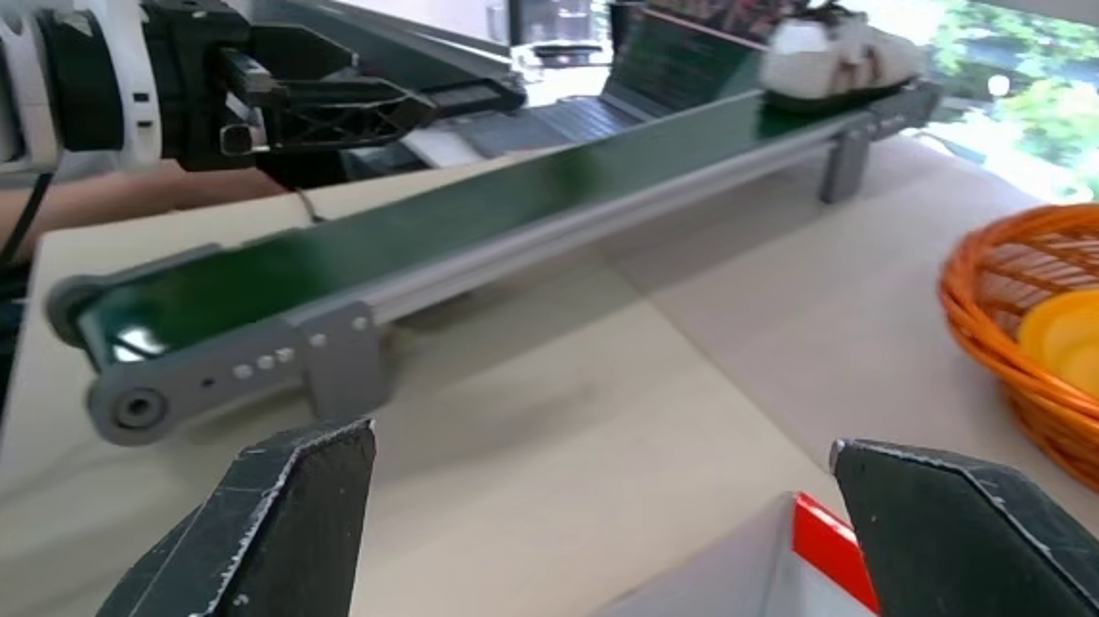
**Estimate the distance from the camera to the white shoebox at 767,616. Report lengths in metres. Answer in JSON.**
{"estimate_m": 0.292}

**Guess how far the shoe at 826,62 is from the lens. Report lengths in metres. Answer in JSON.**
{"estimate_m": 0.558}

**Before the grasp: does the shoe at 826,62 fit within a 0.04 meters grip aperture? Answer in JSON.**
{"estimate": false}

